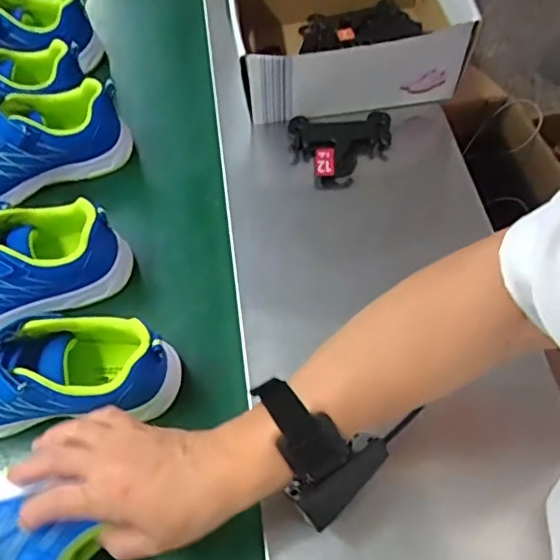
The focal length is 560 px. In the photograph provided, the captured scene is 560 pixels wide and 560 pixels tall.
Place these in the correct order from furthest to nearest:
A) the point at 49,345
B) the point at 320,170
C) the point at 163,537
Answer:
the point at 320,170
the point at 49,345
the point at 163,537

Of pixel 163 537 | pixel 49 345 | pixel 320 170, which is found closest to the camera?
pixel 163 537

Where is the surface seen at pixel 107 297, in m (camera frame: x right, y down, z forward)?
(-0.165, 0.017, 0.524)

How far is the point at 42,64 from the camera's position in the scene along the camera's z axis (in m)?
0.64

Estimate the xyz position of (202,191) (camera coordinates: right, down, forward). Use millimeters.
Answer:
(-84, -95, 606)

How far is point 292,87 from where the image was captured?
0.58 metres

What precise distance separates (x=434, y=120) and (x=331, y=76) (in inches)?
5.45

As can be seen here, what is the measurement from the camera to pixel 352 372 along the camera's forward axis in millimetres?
334

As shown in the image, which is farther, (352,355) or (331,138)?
(331,138)

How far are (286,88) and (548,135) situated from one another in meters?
0.92

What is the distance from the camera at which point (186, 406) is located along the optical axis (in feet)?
1.61

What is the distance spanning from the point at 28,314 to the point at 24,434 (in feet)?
0.35

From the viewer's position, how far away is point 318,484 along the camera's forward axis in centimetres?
35.6

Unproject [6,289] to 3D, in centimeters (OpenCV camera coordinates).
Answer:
(-24.2, 0.8, 47.8)

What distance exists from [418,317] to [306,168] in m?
0.31

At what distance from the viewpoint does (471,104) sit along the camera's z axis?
1.03 metres

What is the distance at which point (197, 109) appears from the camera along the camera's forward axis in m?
0.67

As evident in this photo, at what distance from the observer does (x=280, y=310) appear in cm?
48.3

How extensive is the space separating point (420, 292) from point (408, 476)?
271mm

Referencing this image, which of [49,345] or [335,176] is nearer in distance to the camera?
[49,345]

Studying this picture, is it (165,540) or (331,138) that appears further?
(331,138)

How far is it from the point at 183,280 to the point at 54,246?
0.435ft

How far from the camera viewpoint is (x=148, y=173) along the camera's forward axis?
2.123 ft
